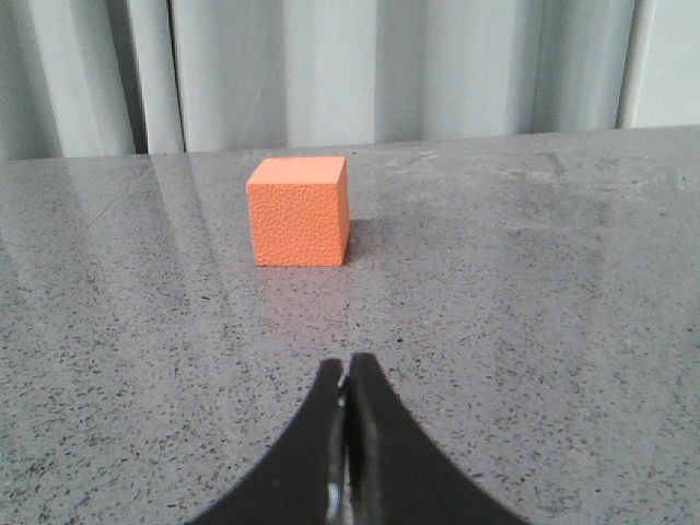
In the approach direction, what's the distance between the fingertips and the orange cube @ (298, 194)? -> About 9.3 in.
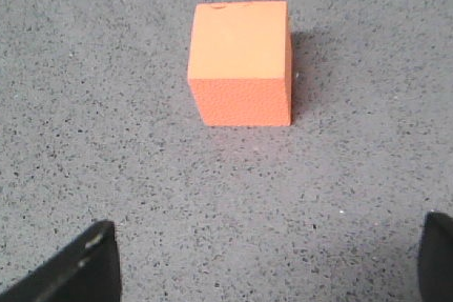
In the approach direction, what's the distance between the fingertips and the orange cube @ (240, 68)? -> About 8.0 in.
